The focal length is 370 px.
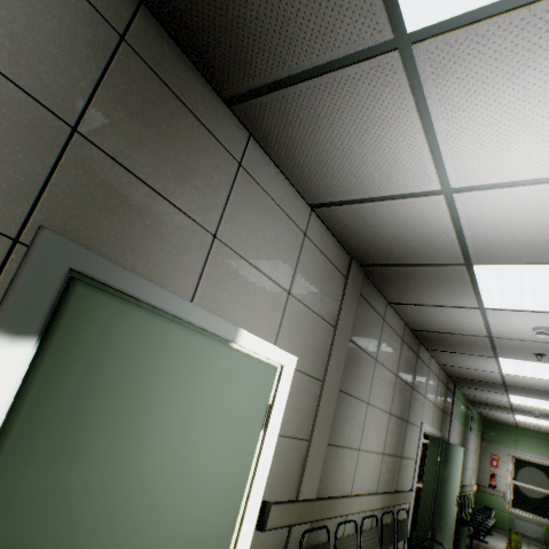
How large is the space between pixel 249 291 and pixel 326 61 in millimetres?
1285

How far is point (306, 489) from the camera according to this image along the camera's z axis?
2827mm

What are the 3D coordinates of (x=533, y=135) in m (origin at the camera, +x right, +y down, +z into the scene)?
(1.22, -0.65, 1.73)

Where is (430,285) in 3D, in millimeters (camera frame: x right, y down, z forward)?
(1531, 124, 3541)

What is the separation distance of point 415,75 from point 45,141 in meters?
1.53

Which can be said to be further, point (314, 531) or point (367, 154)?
point (314, 531)

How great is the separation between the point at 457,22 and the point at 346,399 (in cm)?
298

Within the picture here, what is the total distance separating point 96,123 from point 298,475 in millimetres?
2680

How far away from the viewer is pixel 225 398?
6.95 ft

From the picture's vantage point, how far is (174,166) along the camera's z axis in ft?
6.11

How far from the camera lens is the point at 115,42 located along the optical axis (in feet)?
5.33

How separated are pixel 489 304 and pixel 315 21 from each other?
10.2ft

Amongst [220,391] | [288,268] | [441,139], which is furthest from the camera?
[288,268]

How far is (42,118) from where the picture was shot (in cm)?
140

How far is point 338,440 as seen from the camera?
3.34 m

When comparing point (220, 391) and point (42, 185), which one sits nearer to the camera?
point (42, 185)

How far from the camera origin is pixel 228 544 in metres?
2.14

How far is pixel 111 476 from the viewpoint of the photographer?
1.56 metres

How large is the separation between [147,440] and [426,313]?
3.52 metres

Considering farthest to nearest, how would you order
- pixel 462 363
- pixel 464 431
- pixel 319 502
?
pixel 464 431, pixel 462 363, pixel 319 502

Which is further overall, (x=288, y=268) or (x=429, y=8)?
(x=288, y=268)

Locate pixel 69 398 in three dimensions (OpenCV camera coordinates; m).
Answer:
(-0.80, 0.49, 1.43)

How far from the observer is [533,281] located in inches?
115
